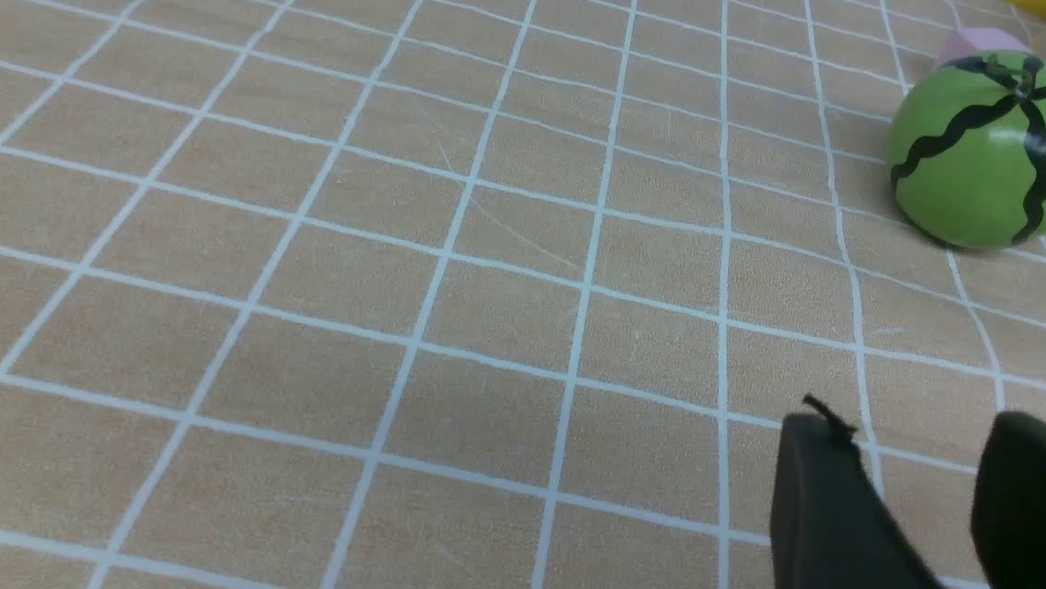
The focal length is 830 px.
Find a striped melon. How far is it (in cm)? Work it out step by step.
Location: (998, 156)
Endpoints: (967, 55), (1019, 242)
Size in pixels = sqrt((1019 - 967)^2 + (242 - 55)^2) = 194 px
Physical size: about 7.2 cm
Distance = focal length * physical size / size in pixels = 830 * 7.2 / 194 = 30.8 cm
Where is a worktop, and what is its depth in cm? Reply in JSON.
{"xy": [362, 294], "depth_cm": 25.2}
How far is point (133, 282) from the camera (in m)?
0.24
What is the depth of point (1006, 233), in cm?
31.3
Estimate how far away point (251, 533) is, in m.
0.20
